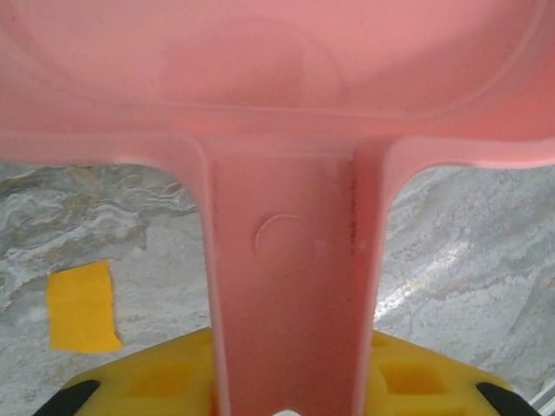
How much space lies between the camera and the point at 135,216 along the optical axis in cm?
23.3

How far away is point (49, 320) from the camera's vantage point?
225 mm

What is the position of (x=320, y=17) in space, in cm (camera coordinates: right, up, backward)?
(1.0, 4.2, -8.3)

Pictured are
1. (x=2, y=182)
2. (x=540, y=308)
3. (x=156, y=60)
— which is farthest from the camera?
(x=540, y=308)

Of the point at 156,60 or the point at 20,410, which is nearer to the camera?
the point at 156,60

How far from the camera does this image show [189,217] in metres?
0.239

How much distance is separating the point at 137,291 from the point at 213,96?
18.3 centimetres

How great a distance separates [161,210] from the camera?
0.773ft

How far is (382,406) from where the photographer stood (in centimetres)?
5.7

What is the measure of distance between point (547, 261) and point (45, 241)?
346 mm

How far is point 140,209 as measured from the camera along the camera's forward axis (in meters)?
0.234

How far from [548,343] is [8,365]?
36.6 centimetres

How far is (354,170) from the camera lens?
0.053m

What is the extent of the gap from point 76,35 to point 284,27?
0.145ft

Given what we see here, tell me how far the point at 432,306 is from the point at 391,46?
0.745 feet

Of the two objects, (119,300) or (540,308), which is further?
(540,308)

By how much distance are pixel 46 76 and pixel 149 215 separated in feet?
0.532

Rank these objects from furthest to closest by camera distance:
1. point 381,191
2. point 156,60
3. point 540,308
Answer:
point 540,308, point 156,60, point 381,191

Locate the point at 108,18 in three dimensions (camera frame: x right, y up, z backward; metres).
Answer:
(-0.035, 0.040, -0.079)

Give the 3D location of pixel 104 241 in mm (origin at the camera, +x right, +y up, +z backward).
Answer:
(-104, -20, -230)

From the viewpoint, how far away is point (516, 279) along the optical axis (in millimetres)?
280

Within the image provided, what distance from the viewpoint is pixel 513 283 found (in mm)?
280

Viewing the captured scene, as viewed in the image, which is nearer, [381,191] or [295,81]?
[381,191]
